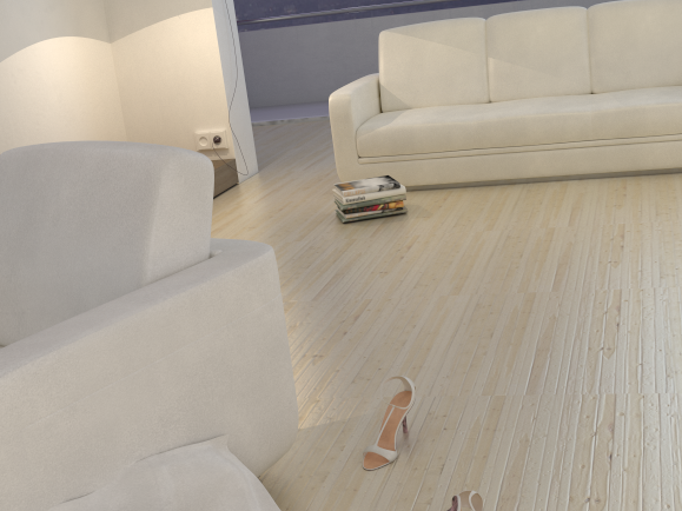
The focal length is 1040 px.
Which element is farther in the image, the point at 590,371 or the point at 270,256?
the point at 590,371

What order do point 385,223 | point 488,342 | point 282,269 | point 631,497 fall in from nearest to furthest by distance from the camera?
point 631,497, point 488,342, point 282,269, point 385,223

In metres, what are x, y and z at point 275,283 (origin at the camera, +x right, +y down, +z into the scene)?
(-0.15, 0.06, 2.43)

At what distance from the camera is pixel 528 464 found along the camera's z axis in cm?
247

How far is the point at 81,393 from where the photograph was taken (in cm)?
197

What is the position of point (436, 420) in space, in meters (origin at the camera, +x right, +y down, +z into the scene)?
(0.25, 0.44, 2.77)

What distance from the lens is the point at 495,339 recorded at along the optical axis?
3300mm

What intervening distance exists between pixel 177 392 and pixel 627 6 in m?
4.35

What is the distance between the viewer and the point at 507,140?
17.7ft

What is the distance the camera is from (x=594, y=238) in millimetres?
4280

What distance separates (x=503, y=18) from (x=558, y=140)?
38.6 inches

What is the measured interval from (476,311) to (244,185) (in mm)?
3110

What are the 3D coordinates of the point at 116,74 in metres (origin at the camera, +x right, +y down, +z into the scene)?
(-1.40, -1.13, 6.53)

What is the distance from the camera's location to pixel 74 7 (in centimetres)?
609

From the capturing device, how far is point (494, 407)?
9.21 feet

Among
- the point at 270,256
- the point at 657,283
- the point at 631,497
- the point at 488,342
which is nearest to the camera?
the point at 631,497

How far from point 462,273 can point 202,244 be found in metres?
1.82

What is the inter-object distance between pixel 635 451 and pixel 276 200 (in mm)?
3642

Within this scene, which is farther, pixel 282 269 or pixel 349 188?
pixel 349 188

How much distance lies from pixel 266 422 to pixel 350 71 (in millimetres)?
7805

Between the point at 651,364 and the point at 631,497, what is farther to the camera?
the point at 651,364

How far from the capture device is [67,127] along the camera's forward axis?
235 inches

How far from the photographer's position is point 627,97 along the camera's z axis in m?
5.38
